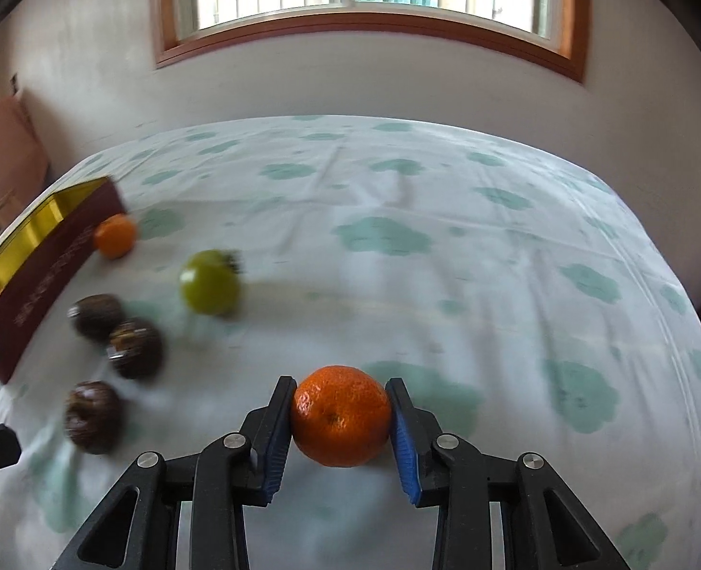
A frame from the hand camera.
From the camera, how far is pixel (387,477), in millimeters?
100
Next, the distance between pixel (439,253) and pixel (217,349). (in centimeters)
15.6
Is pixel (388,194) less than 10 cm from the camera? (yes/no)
no
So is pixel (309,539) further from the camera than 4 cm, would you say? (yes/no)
yes
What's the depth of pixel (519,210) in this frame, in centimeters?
26.0
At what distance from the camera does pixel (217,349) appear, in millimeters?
141
